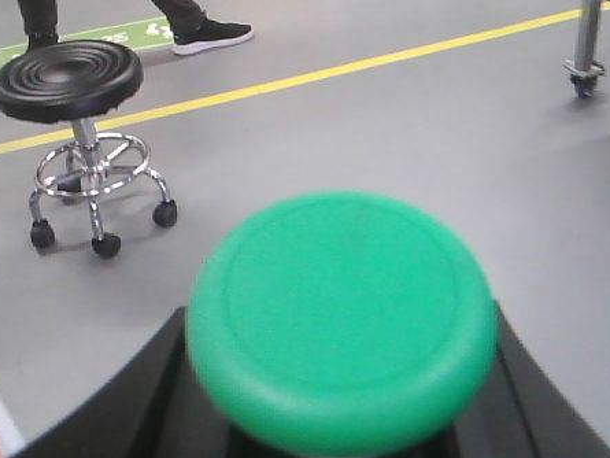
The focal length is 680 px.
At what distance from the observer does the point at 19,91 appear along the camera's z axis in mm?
1492

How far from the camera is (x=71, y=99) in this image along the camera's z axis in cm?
145.8

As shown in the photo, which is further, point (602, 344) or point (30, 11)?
point (30, 11)

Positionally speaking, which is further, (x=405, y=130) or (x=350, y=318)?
(x=405, y=130)

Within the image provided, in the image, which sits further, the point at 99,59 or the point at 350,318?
the point at 99,59

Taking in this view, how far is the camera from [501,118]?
193.9cm

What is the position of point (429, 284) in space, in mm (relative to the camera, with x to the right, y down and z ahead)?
(15, 7, 83)

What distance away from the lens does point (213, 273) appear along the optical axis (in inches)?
3.50

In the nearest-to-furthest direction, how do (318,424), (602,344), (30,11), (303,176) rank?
(318,424) < (602,344) < (303,176) < (30,11)

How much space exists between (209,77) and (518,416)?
233.7cm

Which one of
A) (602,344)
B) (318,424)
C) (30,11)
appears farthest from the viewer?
(30,11)

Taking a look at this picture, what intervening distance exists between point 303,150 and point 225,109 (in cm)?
37.1

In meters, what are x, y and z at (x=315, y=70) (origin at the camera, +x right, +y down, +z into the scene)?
(0.036, -0.542, 2.284)

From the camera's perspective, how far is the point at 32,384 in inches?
55.60

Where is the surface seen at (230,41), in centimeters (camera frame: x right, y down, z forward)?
(-27.9, -70.1, 250.7)

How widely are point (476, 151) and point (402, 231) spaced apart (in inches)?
71.37

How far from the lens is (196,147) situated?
199.4 cm

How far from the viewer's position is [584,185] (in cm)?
166.9

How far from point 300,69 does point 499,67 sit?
2.193ft

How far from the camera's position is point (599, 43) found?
222.8 centimetres

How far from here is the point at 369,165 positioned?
183.5cm

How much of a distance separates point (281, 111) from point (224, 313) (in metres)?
2.049

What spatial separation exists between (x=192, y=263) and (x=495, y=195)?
76.3cm
